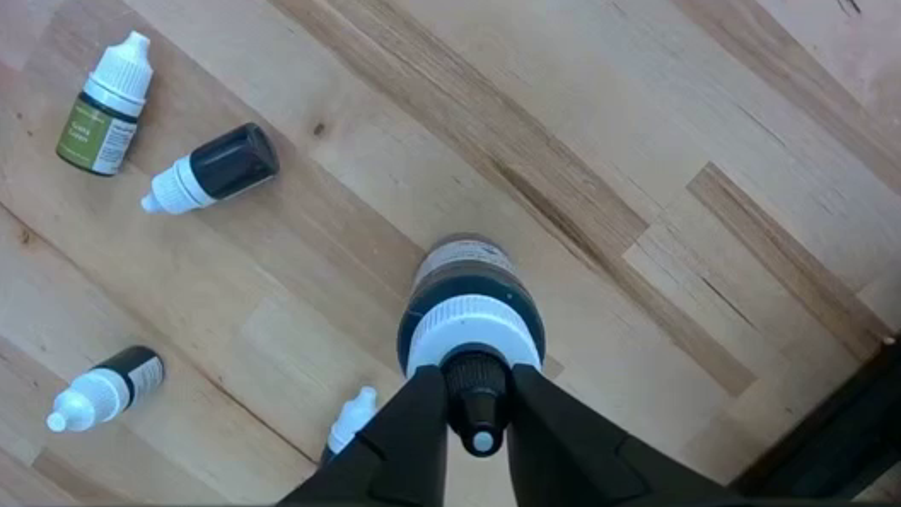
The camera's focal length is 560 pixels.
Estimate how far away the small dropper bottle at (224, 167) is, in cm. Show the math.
Real span ≈ 5.0 cm
Edges: (143, 208), (270, 145)
Span in pixels = √((270 - 143)² + (208 - 145)²) = 142 px
Distance from the camera = focal length × real span / span in pixels = 560 × 5.0 / 142 = 19.7 cm
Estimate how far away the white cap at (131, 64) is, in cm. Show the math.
Real span ≈ 2.5 cm
Edges: (108, 104), (148, 38)
Span in pixels = √((148 - 108)² + (104 - 38)²) = 77 px
Distance from the camera = focal length × real span / span in pixels = 560 × 2.5 / 77 = 18.2 cm
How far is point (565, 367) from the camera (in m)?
0.207
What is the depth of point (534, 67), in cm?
18.3
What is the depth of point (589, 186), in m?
0.191
